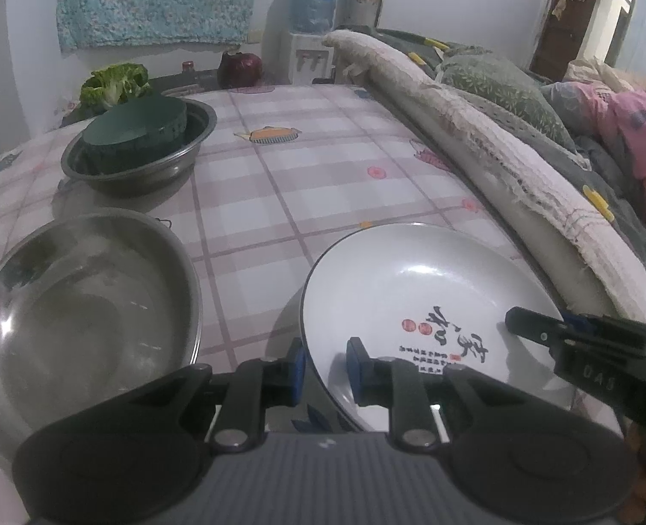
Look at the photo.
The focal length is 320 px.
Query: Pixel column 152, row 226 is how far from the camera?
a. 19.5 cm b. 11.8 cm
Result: a
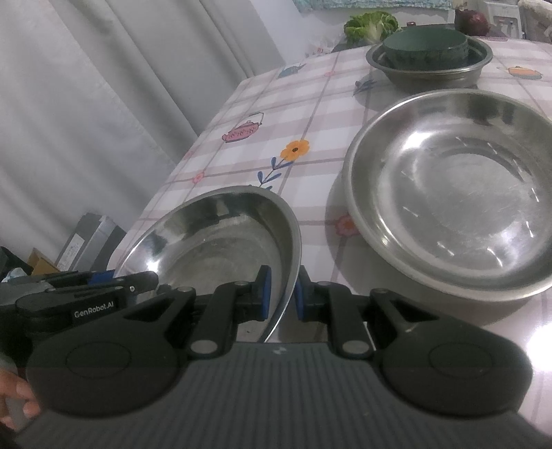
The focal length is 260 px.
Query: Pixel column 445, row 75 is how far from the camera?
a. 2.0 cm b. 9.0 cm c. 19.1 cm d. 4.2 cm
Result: c
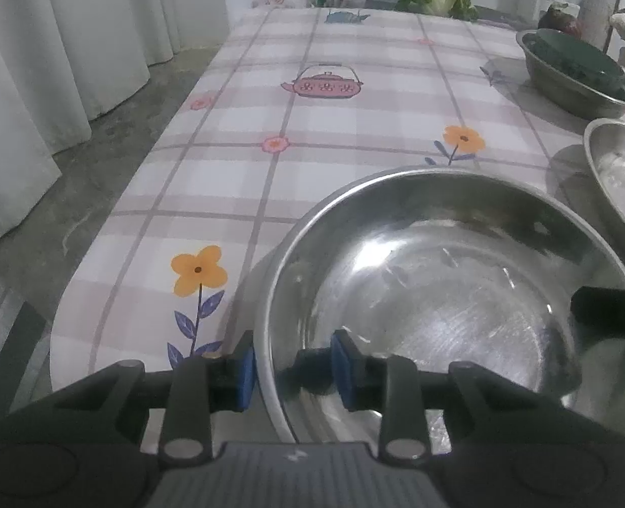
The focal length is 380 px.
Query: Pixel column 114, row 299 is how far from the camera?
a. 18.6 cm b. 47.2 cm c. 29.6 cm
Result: a
